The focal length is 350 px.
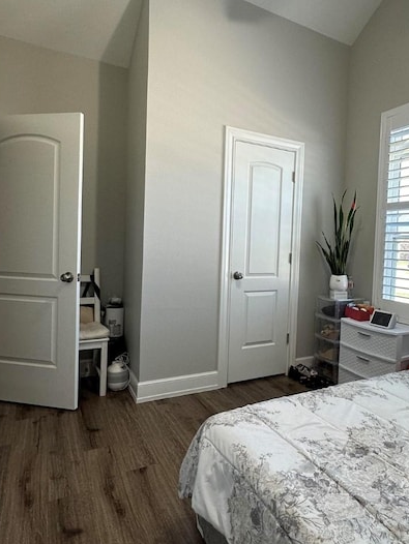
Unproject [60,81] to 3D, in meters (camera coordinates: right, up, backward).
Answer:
(-1.22, 1.66, -3.13)

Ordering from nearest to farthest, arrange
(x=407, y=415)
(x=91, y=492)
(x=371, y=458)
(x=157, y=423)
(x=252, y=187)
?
1. (x=371, y=458)
2. (x=407, y=415)
3. (x=91, y=492)
4. (x=157, y=423)
5. (x=252, y=187)

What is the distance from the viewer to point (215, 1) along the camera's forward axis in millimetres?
2663

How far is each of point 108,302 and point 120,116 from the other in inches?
68.0

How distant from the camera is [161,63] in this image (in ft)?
8.28

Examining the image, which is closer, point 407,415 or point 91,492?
point 407,415

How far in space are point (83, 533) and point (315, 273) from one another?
8.38 feet

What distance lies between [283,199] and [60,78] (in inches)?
86.1

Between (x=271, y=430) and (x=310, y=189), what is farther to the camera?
(x=310, y=189)

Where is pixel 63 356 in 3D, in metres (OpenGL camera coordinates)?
(-0.95, -0.58, -2.59)

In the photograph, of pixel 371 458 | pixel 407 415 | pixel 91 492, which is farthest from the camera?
pixel 91 492

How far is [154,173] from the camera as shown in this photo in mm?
2566

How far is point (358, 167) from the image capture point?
3101 millimetres

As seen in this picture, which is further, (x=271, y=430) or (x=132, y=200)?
(x=132, y=200)

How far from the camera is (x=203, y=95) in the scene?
2669mm

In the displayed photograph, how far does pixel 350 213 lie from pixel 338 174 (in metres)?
0.48

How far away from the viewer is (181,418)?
8.11 feet

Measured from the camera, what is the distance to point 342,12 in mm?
2893

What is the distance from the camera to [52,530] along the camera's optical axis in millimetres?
1580

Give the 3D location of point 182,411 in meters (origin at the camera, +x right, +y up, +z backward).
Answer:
(-0.13, -0.98, -2.57)

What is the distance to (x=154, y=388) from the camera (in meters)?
2.72

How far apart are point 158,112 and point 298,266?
5.71 ft

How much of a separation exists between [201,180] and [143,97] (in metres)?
0.73
